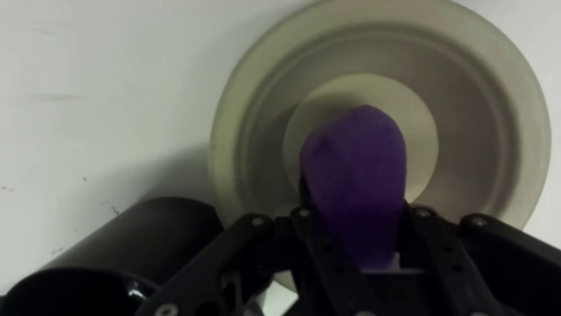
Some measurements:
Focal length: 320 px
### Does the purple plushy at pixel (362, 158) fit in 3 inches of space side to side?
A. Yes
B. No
A

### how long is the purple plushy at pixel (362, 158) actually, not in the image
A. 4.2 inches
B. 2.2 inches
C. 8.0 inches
B

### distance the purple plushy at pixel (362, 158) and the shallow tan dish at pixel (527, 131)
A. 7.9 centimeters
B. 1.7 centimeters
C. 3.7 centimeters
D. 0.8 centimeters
A

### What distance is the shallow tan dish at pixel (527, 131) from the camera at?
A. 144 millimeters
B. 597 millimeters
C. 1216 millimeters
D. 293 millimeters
A

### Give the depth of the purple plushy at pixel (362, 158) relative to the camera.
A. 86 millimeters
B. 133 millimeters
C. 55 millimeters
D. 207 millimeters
B

